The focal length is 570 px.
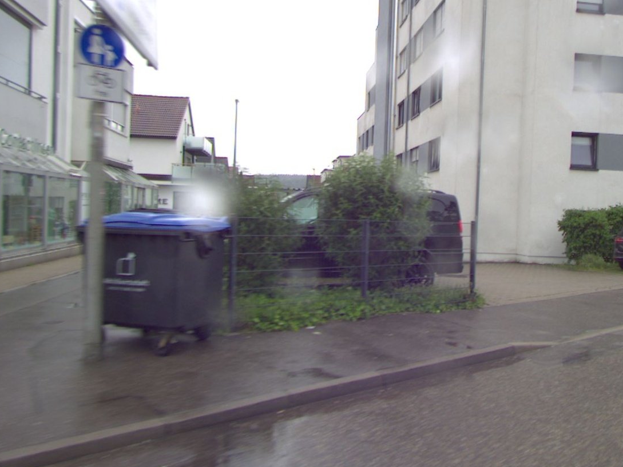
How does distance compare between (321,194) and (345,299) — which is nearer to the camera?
(345,299)

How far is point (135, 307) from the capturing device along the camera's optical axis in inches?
220

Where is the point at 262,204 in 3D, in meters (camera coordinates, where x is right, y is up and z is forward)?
(-0.67, 0.39, 7.96)

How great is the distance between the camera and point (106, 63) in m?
5.26

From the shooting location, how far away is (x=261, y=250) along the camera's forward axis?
26.2 ft

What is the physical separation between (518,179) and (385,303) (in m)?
15.4

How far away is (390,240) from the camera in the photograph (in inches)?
341

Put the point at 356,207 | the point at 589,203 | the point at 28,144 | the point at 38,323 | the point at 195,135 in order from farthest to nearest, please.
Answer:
the point at 195,135, the point at 589,203, the point at 28,144, the point at 356,207, the point at 38,323

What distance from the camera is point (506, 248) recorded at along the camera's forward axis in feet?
70.3

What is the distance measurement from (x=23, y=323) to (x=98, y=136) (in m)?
17.5

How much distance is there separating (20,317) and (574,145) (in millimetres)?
19315

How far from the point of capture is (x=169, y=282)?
18.0ft

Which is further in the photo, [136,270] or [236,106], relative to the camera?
[236,106]

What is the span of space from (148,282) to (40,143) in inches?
455

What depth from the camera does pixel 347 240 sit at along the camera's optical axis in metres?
8.86

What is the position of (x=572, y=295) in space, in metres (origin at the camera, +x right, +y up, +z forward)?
(4.84, -1.11, 10.23)

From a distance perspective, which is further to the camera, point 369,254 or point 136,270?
point 369,254

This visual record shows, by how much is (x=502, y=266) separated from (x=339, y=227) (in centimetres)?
1140

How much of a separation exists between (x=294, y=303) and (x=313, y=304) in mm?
246

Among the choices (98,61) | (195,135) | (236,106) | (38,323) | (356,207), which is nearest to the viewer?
(98,61)

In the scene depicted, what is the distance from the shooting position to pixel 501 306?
9.03 metres

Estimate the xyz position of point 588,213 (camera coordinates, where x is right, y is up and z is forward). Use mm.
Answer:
(9073, 617, 17986)

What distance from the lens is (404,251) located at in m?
8.93
